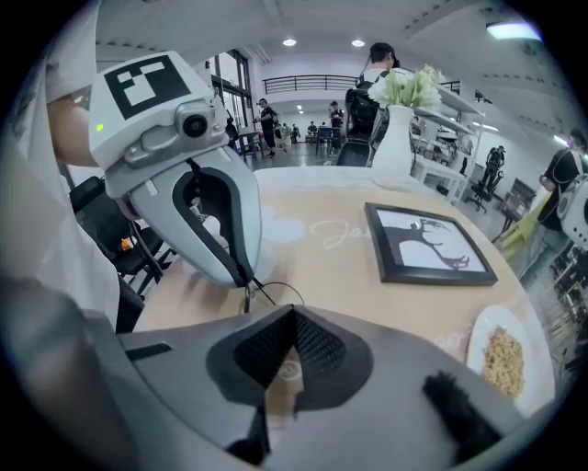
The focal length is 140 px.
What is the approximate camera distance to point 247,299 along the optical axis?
0.411 ft

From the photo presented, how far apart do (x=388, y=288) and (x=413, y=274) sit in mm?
34

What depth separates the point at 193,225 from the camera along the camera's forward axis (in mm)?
80

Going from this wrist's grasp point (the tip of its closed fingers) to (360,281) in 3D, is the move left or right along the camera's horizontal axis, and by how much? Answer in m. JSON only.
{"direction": "right", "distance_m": 0.073}

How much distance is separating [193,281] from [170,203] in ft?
0.361

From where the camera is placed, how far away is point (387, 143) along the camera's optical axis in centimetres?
27.0

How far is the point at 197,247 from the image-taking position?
0.079 meters

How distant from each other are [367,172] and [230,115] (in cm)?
324.4

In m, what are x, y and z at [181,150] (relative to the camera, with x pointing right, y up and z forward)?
(-0.088, 0.065, 0.076)

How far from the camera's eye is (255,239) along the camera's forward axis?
10.3 centimetres

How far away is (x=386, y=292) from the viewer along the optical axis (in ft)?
0.391

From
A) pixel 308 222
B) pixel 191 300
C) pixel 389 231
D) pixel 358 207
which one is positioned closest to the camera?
pixel 191 300

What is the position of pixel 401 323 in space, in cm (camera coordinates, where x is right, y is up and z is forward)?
(9.4, -7.8, 9.4)

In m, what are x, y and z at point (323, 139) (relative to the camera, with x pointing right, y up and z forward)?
(0.734, 2.718, 3.354)

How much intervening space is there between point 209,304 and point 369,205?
273 millimetres

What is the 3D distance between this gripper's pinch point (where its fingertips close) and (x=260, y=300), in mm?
36

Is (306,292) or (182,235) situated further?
(306,292)

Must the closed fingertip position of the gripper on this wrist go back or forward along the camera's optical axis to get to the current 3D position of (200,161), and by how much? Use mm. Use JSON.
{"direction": "back", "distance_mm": 18}

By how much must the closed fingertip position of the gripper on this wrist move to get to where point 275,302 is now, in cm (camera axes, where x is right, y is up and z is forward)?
(-1.4, -0.9, 1.6)

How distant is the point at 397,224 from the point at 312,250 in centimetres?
14.2

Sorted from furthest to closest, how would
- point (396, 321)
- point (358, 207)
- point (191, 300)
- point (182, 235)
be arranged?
point (358, 207) > point (191, 300) > point (396, 321) > point (182, 235)

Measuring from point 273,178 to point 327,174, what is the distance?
0.171 meters

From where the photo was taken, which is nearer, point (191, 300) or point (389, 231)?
point (191, 300)

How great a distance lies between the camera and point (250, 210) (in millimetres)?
106

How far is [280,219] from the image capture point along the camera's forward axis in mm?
228

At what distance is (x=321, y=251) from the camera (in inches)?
6.62
